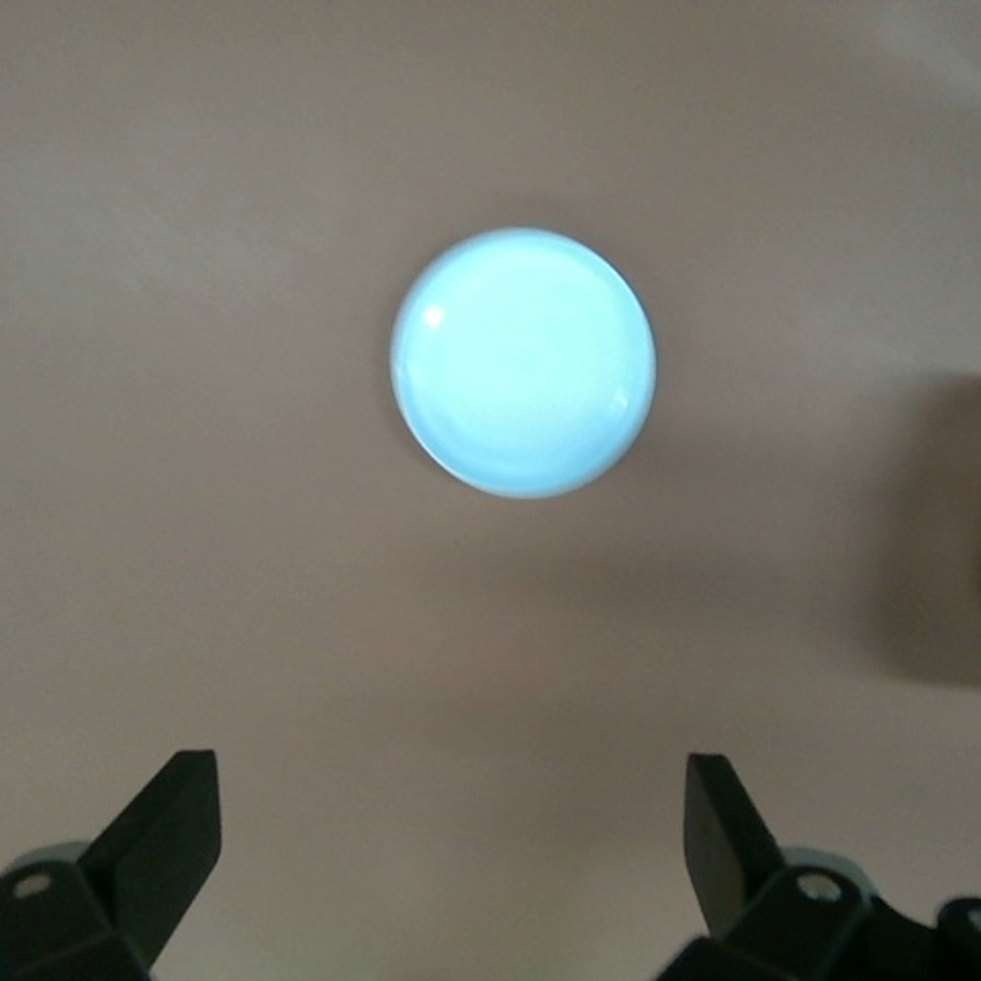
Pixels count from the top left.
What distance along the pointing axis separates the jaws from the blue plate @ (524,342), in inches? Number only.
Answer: 16.8
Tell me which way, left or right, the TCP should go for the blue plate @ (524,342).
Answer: right
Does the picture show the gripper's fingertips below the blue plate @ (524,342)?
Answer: yes
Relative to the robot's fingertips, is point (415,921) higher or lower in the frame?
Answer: lower
